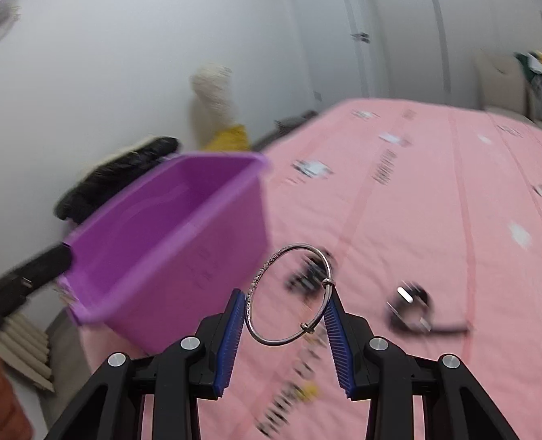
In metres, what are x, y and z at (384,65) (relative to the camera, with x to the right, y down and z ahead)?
(1.075, -1.552, 1.902)

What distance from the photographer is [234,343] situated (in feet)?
0.282

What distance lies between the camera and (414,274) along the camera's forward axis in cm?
34.9

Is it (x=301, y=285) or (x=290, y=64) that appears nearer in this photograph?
(x=301, y=285)

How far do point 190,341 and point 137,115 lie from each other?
1764 mm

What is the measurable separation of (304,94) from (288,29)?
34.80 inches

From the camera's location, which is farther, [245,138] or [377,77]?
[377,77]

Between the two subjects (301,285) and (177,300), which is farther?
(301,285)

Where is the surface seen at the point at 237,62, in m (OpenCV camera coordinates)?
(-0.321, -1.449, 1.934)

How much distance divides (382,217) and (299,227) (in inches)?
6.89

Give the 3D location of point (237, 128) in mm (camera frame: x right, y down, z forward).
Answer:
(-247, -658, 1695)

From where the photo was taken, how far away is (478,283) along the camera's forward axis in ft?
0.950

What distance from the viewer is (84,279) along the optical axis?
341 millimetres

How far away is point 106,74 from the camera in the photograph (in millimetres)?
1122

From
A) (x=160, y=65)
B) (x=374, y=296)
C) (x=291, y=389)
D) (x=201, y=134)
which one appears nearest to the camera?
(x=291, y=389)

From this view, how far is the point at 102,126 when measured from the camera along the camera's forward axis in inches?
48.11

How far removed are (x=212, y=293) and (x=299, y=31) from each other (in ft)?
10.449

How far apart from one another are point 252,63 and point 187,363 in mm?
2556

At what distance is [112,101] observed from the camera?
1228 millimetres

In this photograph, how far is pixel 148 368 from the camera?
0.204 feet

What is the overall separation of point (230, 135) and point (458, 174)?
1.497 m

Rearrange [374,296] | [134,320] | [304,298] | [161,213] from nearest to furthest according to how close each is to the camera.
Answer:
[134,320], [374,296], [304,298], [161,213]

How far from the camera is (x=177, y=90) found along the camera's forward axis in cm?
158.3
